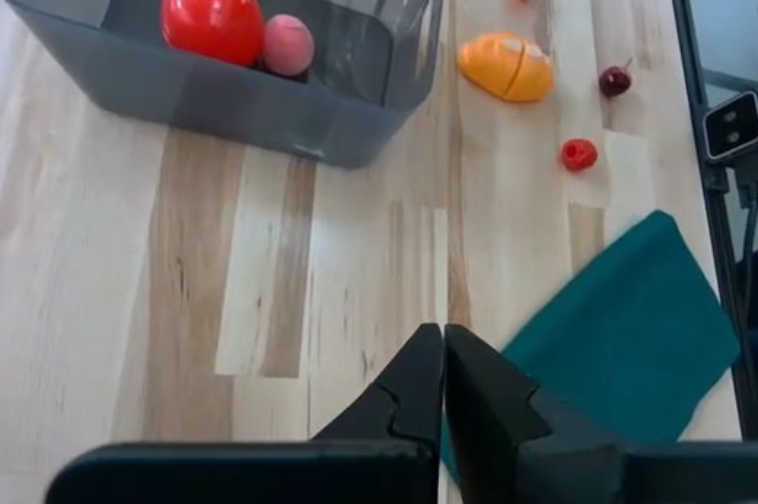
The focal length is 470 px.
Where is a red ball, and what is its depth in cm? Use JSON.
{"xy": [215, 28], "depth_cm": 25.5}
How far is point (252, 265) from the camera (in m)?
0.270
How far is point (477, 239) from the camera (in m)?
0.318
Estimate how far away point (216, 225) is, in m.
0.270
